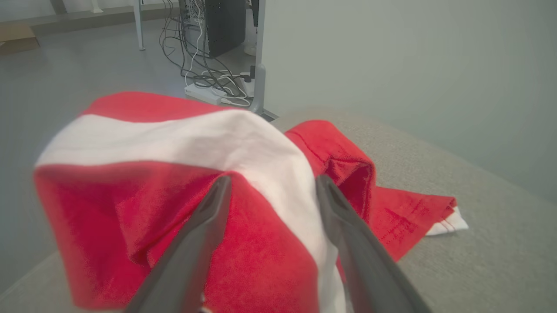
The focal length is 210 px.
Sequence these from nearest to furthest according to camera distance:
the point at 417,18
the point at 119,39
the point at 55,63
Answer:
the point at 417,18, the point at 55,63, the point at 119,39

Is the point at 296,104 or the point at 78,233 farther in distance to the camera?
the point at 296,104

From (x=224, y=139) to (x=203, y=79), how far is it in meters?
1.297

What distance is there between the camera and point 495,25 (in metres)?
0.362

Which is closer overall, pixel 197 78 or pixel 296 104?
pixel 296 104

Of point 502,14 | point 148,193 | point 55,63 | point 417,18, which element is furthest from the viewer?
point 55,63

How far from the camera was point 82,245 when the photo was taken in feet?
0.265

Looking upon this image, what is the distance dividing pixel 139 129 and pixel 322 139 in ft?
0.280

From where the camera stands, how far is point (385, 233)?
0.153m

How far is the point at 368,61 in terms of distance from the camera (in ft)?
1.742

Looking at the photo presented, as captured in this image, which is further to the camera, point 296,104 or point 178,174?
point 296,104

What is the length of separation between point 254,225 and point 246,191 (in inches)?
0.63

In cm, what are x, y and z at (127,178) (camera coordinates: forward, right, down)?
(7.6, -5.5, 0.4)

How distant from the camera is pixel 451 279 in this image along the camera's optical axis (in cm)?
14.4

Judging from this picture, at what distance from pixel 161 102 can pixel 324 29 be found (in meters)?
0.584

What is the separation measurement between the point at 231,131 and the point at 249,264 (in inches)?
2.10

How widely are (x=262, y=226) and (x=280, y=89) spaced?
2.413 ft

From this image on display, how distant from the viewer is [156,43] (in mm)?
1492

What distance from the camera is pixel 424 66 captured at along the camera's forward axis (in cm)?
46.3

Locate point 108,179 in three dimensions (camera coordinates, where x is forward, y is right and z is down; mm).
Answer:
(76, -62, 5)

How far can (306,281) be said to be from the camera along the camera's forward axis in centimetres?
7.4

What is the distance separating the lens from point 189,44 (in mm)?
1209

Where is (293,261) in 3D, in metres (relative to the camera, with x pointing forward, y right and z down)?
(0.075, 0.005, 0.034)
